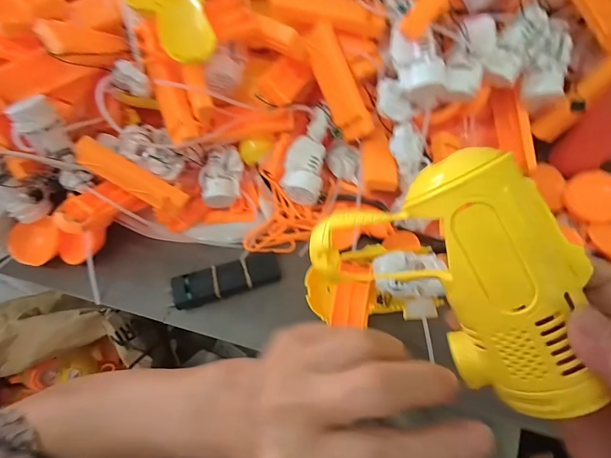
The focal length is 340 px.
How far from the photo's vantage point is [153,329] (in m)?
0.512

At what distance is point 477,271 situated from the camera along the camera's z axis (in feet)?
0.524

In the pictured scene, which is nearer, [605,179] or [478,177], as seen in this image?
[478,177]

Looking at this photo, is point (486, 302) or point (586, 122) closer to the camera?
point (486, 302)

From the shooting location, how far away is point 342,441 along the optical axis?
13.0cm

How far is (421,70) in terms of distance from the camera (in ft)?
1.009

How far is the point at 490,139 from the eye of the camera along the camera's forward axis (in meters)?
0.400

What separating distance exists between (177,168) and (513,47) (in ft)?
1.146

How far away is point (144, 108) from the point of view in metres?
0.425

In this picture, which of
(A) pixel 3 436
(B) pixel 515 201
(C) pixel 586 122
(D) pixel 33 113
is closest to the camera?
(B) pixel 515 201

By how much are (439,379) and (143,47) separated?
0.355 metres

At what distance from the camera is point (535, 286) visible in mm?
153

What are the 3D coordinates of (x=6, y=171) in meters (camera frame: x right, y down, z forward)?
(-0.301, -0.057, 0.342)

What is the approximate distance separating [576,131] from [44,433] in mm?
548

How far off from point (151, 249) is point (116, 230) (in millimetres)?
42

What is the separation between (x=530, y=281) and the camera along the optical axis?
0.502 feet

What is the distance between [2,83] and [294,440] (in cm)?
40.6

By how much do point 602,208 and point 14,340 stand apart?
764mm

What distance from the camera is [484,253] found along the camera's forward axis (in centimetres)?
15.7

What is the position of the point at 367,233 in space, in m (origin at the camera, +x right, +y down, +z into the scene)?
(0.067, 0.005, 0.371)

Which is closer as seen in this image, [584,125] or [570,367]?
[570,367]

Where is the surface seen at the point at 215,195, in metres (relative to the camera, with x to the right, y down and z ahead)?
(-0.097, -0.036, 0.366)

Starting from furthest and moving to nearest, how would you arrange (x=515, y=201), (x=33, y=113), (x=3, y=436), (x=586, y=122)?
(x=586, y=122)
(x=33, y=113)
(x=3, y=436)
(x=515, y=201)
